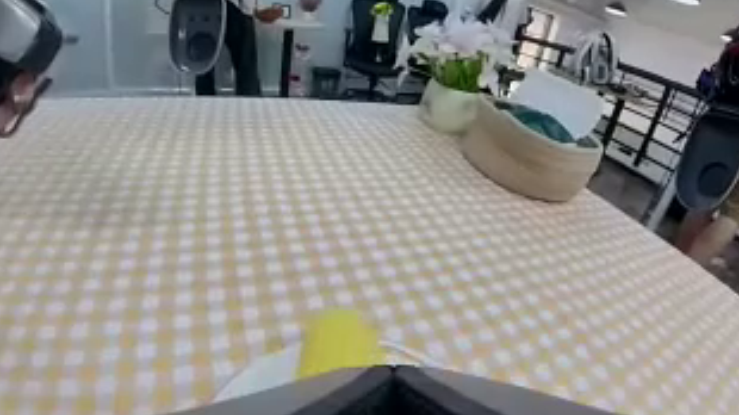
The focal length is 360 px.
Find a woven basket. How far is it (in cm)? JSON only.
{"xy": [547, 170], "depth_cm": 42.3}
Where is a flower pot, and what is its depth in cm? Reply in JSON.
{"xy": [446, 110], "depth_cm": 61.6}
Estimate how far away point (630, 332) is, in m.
0.260
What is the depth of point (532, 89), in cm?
51.6
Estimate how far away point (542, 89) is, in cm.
50.2
